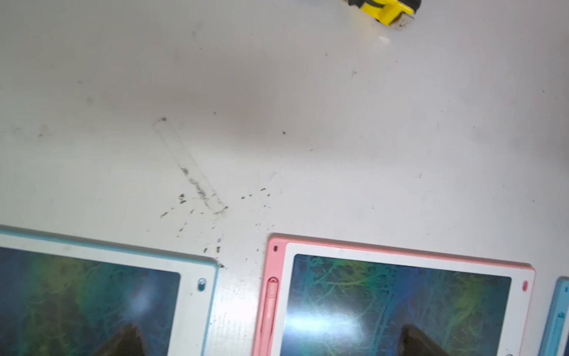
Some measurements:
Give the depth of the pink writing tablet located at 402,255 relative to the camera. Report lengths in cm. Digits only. 25.0
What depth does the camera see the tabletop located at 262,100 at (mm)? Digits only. 222
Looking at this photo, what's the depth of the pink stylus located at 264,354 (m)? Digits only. 0.228
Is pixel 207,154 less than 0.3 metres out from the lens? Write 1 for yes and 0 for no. 1
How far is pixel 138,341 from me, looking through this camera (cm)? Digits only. 8.9
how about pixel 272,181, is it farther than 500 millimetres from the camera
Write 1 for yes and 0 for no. 0
